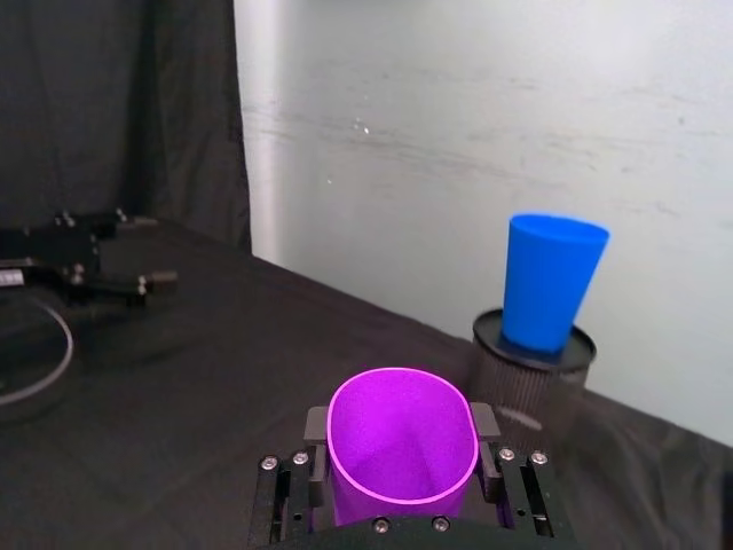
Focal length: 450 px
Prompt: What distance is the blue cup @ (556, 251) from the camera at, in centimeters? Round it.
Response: About 27 cm from the camera.

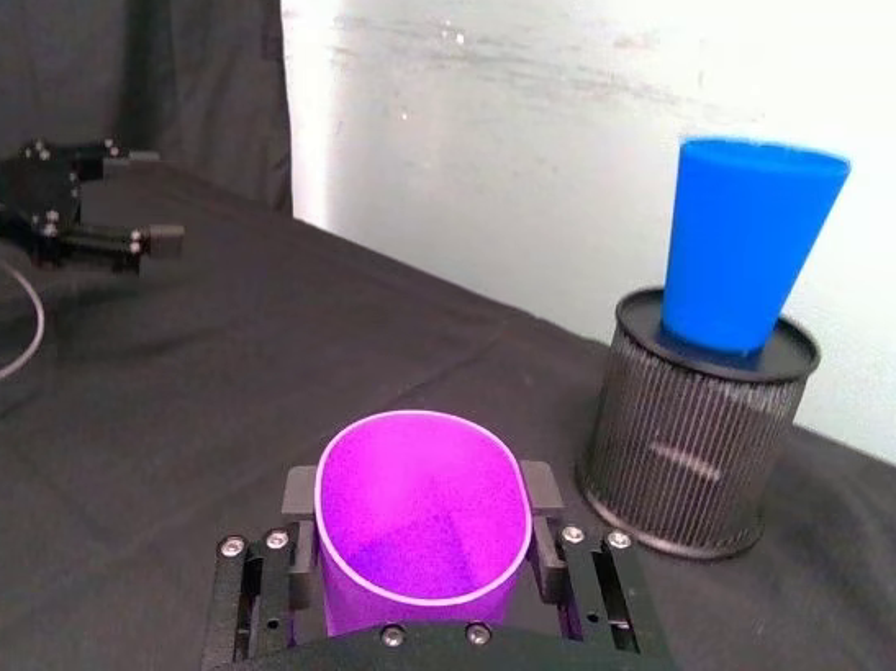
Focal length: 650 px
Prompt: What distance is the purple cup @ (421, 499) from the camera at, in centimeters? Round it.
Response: About 17 cm from the camera.

